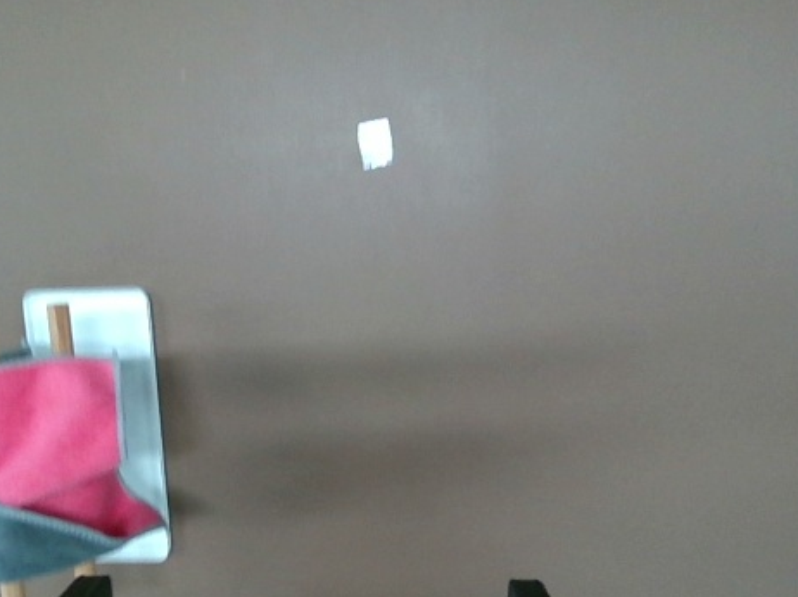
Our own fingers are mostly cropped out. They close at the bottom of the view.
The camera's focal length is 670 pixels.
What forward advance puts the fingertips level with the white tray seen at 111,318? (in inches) 15.6 in
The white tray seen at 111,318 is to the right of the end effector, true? no
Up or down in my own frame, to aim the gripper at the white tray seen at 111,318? up
